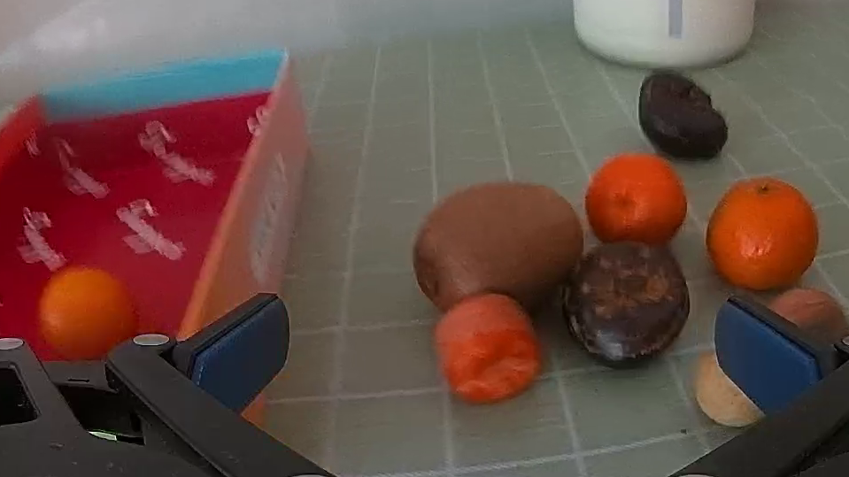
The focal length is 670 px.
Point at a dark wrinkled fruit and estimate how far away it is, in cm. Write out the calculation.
Location: (626, 303)
Opposite edges: (566, 322), (685, 282)
Apparent size = sqrt((685 - 566)^2 + (322 - 282)^2) = 126 px
Actual size ≈ 4.1 cm
Depth = focal length * actual size / apparent size = 670 * 4.1 / 126 = 21.8 cm
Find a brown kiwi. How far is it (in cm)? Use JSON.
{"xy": [497, 243], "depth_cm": 21.7}
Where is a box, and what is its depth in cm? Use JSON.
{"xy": [62, 203], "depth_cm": 31.9}
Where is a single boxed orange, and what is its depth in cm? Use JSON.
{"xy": [86, 311], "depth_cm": 19.5}
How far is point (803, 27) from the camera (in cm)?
48.0
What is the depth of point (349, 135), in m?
0.375
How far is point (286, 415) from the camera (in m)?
0.197
